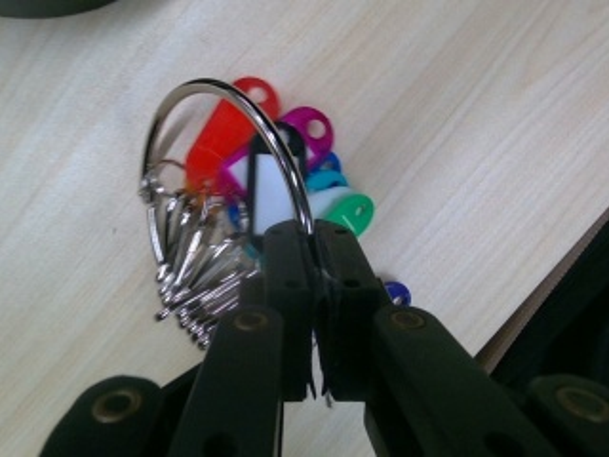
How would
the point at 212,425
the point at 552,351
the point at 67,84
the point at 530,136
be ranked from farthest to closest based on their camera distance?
the point at 552,351 > the point at 530,136 > the point at 67,84 > the point at 212,425

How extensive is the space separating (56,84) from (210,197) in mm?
68

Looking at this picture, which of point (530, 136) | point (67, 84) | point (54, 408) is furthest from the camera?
point (530, 136)

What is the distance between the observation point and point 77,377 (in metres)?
0.16

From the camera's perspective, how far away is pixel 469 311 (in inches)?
7.66

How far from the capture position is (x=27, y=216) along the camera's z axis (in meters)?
0.14

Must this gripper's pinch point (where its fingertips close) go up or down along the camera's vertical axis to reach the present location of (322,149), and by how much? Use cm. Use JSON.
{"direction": "up", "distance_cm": 3.8}

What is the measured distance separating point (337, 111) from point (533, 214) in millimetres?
100

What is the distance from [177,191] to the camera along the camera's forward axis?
150mm

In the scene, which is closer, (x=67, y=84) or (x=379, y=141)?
(x=67, y=84)

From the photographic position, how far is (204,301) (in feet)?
0.51

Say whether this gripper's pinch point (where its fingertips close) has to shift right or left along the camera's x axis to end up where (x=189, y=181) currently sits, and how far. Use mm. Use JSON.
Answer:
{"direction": "left", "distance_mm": 41}

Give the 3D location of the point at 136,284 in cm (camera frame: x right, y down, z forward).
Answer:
(-6.7, 2.2, 16.0)

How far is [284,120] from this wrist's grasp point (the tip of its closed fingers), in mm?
59

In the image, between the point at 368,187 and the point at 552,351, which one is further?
the point at 552,351

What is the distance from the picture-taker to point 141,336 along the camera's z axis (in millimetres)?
164

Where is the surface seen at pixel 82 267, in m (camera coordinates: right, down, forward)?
(-0.087, 0.015, 0.154)

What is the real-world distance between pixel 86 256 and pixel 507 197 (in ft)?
0.58

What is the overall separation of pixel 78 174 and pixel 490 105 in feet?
0.54

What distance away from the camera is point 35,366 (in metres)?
0.16

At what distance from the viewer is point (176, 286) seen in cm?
15.4

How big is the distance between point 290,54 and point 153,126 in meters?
0.06

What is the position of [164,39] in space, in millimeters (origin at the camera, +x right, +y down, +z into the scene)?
(-50, -68, 144)

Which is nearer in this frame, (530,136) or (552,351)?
(530,136)

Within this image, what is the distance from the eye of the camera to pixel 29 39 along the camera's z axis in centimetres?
13.4

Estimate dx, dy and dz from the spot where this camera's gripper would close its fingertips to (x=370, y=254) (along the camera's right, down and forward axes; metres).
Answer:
(0.028, 0.003, 0.065)

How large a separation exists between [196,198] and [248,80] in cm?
4.8
